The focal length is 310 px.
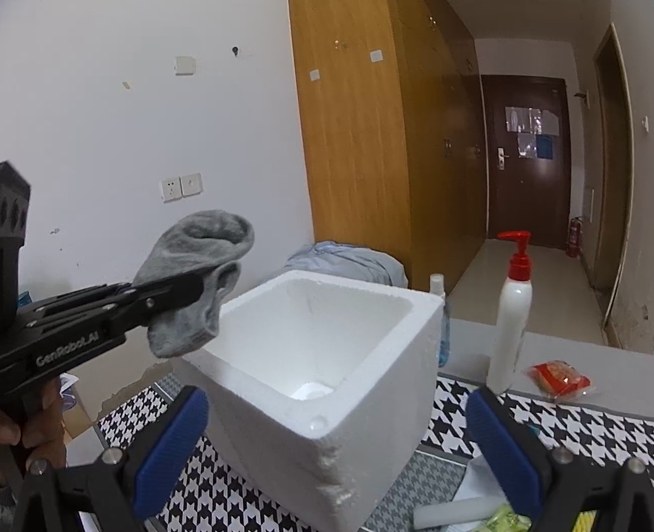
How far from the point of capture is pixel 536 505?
46mm

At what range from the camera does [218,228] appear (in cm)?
20.3

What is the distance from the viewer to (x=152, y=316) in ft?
0.511

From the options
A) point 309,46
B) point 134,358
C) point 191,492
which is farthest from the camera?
point 309,46

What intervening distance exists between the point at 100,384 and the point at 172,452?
1.207 meters

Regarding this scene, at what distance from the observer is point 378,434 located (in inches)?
7.02

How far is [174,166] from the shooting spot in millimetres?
1070

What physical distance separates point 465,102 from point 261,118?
1.892 meters

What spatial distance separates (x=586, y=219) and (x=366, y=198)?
8.783 ft

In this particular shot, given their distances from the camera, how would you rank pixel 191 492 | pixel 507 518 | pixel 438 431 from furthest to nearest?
pixel 438 431 > pixel 191 492 > pixel 507 518

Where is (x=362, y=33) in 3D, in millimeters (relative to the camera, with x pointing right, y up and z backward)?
(160, 1139, -1193)

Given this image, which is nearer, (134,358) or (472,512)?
(472,512)

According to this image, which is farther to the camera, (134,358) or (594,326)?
(594,326)

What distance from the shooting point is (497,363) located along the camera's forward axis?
31.4 centimetres

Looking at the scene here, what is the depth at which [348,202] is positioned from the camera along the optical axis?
5.237ft

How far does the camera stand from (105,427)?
324mm

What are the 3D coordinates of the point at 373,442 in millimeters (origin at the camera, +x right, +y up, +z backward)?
(29, -112, -174)

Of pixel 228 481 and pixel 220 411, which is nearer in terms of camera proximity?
pixel 220 411

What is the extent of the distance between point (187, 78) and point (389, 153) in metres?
0.964

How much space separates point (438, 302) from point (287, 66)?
5.466 ft

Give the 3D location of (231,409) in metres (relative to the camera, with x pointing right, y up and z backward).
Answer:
(-0.063, -0.091, -0.178)

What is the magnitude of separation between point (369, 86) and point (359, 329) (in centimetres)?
136.3

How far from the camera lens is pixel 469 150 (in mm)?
2427
